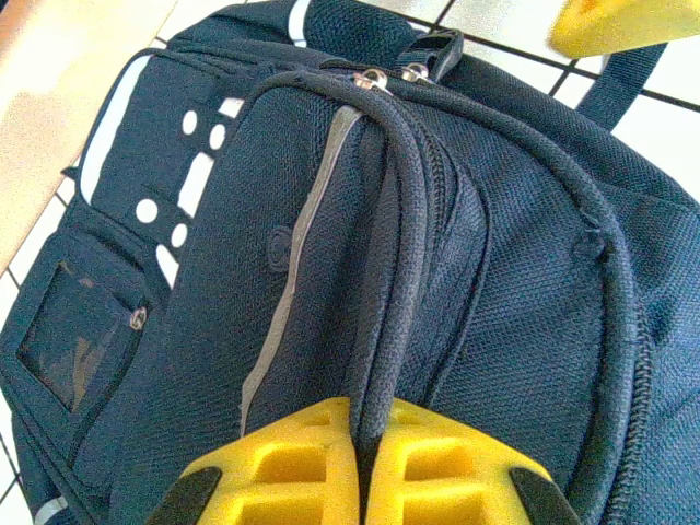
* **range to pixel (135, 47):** 45 cm
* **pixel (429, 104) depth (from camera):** 15 cm
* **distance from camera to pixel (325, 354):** 11 cm
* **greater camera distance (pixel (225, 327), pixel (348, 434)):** Pixel (225, 327)
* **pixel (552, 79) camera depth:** 26 cm
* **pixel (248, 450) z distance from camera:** 7 cm
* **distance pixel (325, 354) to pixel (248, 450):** 4 cm
